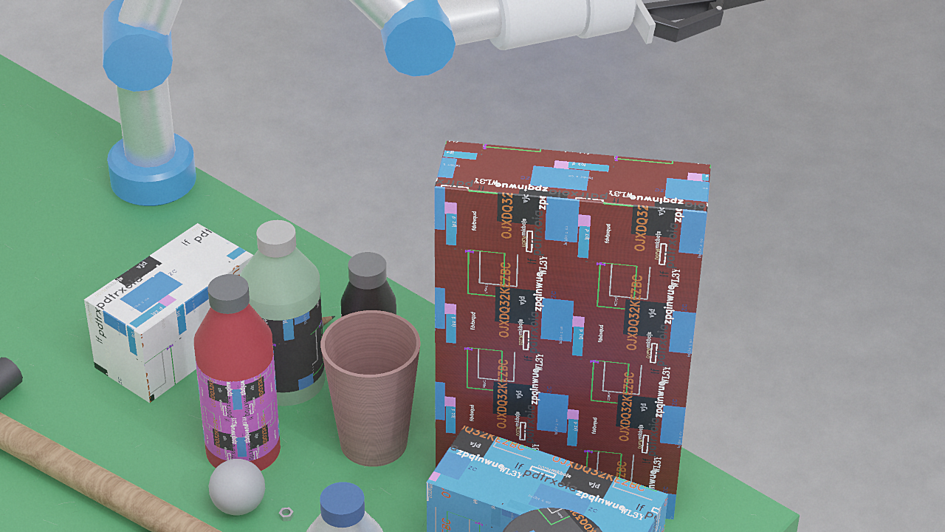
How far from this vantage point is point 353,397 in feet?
4.89

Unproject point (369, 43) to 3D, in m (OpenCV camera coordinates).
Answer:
(-0.172, -0.371, 3.287)

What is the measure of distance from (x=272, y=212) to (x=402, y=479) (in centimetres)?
35.6

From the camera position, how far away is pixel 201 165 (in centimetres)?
302.6

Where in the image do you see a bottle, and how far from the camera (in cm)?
(288, 310), 153.5 cm

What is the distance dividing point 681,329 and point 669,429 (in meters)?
0.10

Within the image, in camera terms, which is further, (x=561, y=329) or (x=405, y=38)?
(x=405, y=38)

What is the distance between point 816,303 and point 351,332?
1.39 metres

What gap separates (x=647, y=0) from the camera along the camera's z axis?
133.71 inches

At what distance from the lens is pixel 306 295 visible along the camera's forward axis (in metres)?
1.54

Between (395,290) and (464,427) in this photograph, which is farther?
(395,290)

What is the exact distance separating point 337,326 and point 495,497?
208 millimetres

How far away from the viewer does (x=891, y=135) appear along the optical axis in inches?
122.12

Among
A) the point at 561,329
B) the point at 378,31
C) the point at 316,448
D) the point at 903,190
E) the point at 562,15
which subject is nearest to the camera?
the point at 561,329

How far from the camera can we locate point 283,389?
1588 mm

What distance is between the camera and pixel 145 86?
1.72m

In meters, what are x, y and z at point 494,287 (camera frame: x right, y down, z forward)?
(0.015, 0.015, 1.383)

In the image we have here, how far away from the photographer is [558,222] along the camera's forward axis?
133.8 cm
